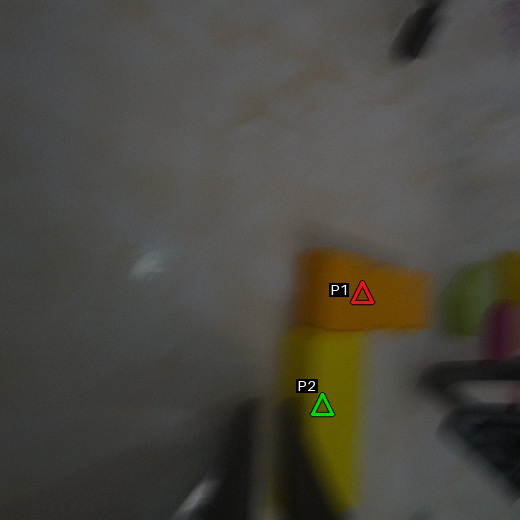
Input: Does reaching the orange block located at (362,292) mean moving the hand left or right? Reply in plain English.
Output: For the orange block located at (362,292), it's right.
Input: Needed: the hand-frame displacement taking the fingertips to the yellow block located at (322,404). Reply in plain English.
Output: Shift 1.8 cm right, 0.0 cm up and 0.5 cm forward.
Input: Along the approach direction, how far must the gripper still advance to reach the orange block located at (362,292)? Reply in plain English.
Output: Still 3.6 cm.
